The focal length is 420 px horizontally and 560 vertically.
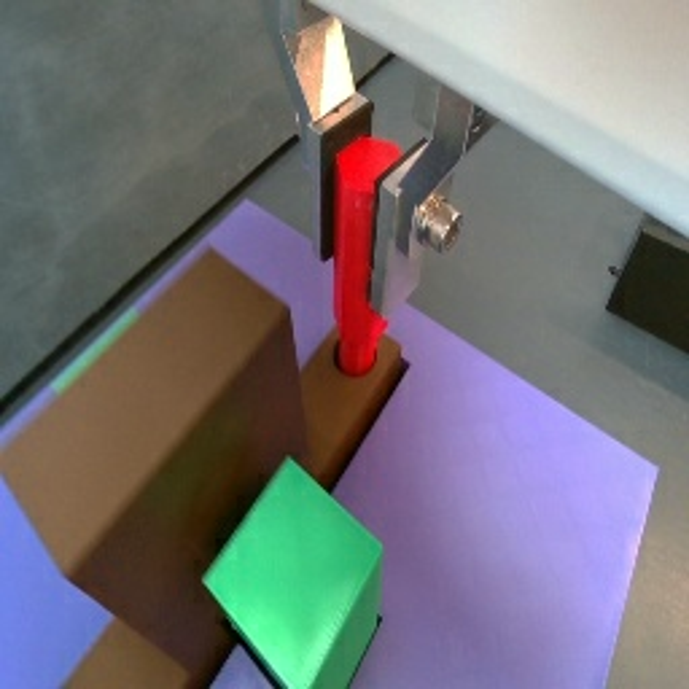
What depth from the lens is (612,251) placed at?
0.299 m

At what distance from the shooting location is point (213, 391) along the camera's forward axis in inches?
3.48

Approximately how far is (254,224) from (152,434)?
0.175 metres

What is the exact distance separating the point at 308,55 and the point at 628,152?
0.286ft

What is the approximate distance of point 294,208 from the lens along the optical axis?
0.341 m

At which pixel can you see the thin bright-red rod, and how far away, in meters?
[359, 248], 0.133 meters

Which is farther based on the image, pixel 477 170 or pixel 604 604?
pixel 477 170

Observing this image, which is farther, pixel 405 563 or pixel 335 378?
pixel 335 378

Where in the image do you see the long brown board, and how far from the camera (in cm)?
[189, 458], 8.7 cm

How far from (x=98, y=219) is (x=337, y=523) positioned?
270mm

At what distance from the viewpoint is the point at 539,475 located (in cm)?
16.2

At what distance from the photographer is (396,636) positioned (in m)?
0.137

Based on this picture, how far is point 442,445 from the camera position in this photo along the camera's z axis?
17.0 centimetres

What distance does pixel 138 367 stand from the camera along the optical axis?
0.303 feet

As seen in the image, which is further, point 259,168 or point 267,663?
point 259,168

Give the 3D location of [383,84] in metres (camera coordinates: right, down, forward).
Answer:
(0.049, -0.205, 0.437)

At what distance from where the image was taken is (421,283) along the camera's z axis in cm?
29.2

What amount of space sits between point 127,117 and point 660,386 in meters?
0.373

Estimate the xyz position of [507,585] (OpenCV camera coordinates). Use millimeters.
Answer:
(58, 61, 143)
